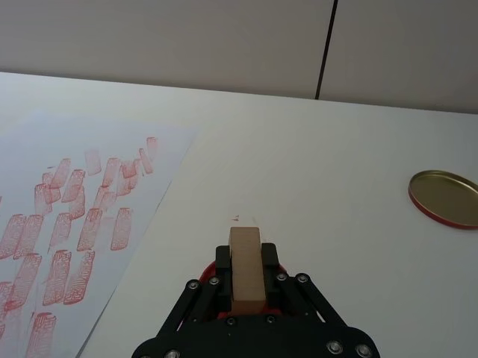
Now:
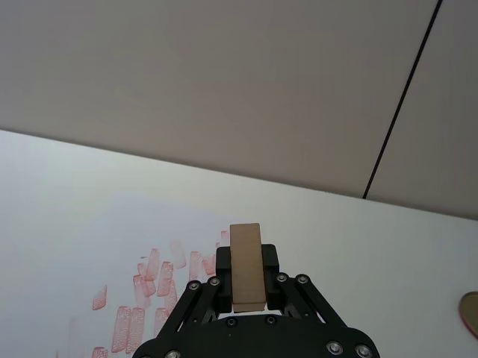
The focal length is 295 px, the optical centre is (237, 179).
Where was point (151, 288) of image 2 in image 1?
[56, 195]
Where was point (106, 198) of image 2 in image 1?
[16, 115]
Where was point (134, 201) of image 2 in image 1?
[48, 115]
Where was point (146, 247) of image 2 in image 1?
[56, 158]
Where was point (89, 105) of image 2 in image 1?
out of view
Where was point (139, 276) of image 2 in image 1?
[42, 185]
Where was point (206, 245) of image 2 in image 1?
[127, 151]
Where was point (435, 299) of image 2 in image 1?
[384, 184]
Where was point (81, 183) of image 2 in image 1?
out of view
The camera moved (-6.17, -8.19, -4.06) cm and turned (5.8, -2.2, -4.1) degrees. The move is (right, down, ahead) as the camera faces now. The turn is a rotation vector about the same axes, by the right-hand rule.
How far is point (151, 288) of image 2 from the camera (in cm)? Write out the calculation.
Same point in image 1: (56, 195)
Lens distortion: small
With the camera's turn undone = (56, 195) rotated by (-5.8, 2.2, 4.1) degrees = (68, 212)
Disparity in x = 68 - 151 = -83 px
Pixels from centre = 68 - 237 = -169 px
Depth = (focal length * move right - pixels from centre * move ahead) / disparity = (295 * (-6.17) - (-169) * (-4.06)) / (-83) = (-1820.15 - 686.14) / (-83) = -2506.29 / (-83) = 30.2 cm
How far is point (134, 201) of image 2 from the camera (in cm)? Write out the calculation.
Same point in image 1: (48, 115)
Lens distortion: small
With the camera's turn undone = (48, 115) rotated by (-5.8, 2.2, 4.1) degrees = (71, 134)
Disparity in y = 134 - 201 = -67 px
Pixels from centre = 134 - 179 = -45 px
Depth = (focal length * move down - pixels from centre * move ahead) / disparity = (295 * (-8.19) - (-45) * (-4.06)) / (-67) = (-2416.05 - 182.7) / (-67) = -2598.75 / (-67) = 38.8 cm
